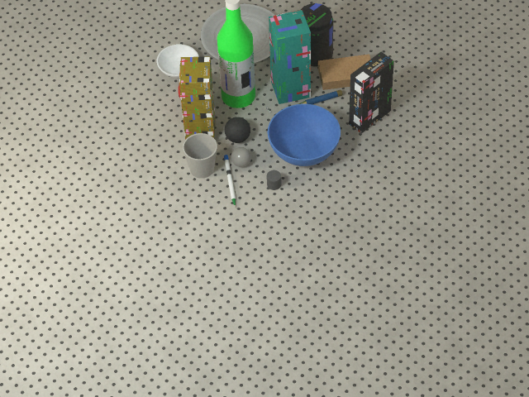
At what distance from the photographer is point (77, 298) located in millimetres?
2925

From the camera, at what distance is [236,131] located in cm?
311.2

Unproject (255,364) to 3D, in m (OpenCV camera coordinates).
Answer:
(-0.017, 0.322, 2.822)

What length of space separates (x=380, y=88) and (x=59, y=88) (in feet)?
2.381

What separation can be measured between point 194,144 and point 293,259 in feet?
1.114

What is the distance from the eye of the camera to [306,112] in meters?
3.147

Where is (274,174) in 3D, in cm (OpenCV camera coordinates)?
(2.0, -5.0, 306.2)

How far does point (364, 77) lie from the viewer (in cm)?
304.0

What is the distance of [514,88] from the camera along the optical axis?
322.7 cm

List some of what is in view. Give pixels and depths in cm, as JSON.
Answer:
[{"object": "ball", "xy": [240, 156], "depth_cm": 308.3}, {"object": "cup", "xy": [200, 154], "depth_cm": 311.4}]

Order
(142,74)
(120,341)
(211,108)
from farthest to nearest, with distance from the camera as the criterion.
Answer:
(142,74), (211,108), (120,341)

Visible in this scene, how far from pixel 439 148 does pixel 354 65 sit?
11.11 inches

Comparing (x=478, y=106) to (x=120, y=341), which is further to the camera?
(x=478, y=106)

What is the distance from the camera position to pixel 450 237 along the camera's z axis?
299.0cm

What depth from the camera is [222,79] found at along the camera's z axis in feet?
10.376

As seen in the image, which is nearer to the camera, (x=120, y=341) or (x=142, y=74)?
(x=120, y=341)

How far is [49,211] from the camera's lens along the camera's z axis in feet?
10.031

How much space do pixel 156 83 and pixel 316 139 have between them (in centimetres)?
39.6
